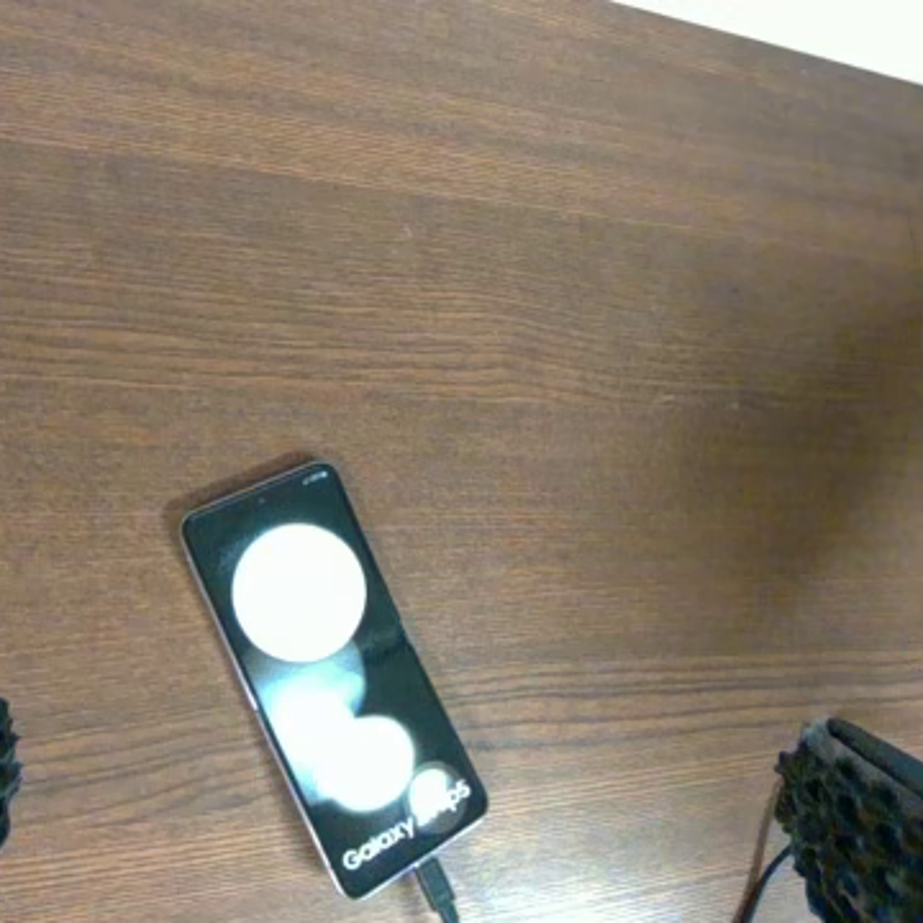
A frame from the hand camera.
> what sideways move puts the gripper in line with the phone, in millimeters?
left 31 mm
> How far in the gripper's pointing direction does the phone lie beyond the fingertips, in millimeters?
195 mm
